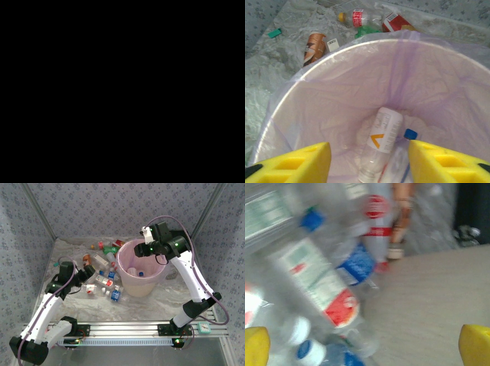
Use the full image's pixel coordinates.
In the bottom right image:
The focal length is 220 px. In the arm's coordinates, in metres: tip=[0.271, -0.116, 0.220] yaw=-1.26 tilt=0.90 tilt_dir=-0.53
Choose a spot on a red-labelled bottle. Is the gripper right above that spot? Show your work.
Red-labelled bottle: at (321, 283)
Going straight down, the gripper lands at: (256, 306)
Gap right in the image ≈ 0.070 m
Gap up in the image ≈ 0.019 m
Image right, in the arm's axes = (cos(yaw), sin(yaw)) = (cos(-1.26), sin(-1.26)) = (0.306, -0.952)
Image up, in the arm's axes = (-sin(yaw), cos(yaw)) = (0.952, 0.306)
Move = gap right × image right + gap up × image up = 0.070 × (0.306, -0.952) + 0.019 × (0.952, 0.306) = (0.040, -0.061) m
Target = tip + move = (0.271, -0.116) + (0.040, -0.061) = (0.311, -0.177) m
Length of the move = √(0.040² + (-0.061)²) = 0.073 m
Lined up (within 0.02 m)? 0.073 ≥ 0.02, so no
